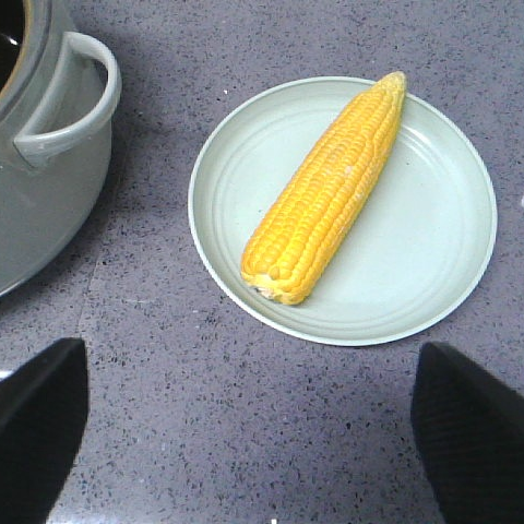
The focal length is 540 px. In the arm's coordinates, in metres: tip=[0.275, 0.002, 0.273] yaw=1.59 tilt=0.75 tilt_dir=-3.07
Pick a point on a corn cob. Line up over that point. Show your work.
Corn cob: pixel (286, 255)
Where the gripper would land: (265, 431)
Error right in the image ≈ 0.012 m
Error up in the image ≈ 0.091 m
Image right, in the arm's axes = (cos(yaw), sin(yaw)) = (cos(1.59), sin(1.59)) = (-0.019, 1.000)
Image up, in the arm's axes = (-sin(yaw), cos(yaw)) = (-1.000, -0.019)
Move = error right * image right + error up * image up = 0.012 * (-0.019, 1.000) + 0.091 * (-1.000, -0.019) = (-0.091, 0.010) m
New position = tip + move = (0.275, 0.002) + (-0.091, 0.010) = (0.184, 0.012) m
Distance to move = sqrt((-0.091)^2 + 0.010^2) = 0.092 m
Lined up before moving (within 0.02 m)? 0.092 >= 0.02, so no
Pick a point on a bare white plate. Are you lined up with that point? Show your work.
Bare white plate: pixel (413, 257)
Where the gripper would land: (265, 431)
Error right in the image ≈ 0.094 m
Error up in the image ≈ 0.107 m
Image right, in the arm's axes = (cos(yaw), sin(yaw)) = (cos(1.59), sin(1.59)) = (-0.019, 1.000)
Image up, in the arm's axes = (-sin(yaw), cos(yaw)) = (-1.000, -0.019)
Move = error right * image right + error up * image up = 0.094 * (-0.019, 1.000) + 0.107 * (-1.000, -0.019) = (-0.109, 0.092) m
New position = tip + move = (0.275, 0.002) + (-0.109, 0.092) = (0.166, 0.094) m
Distance to move = sqrt((-0.109)^2 + 0.092^2) = 0.143 m
Lined up (within 0.02 m)? 0.143 >= 0.02, so no
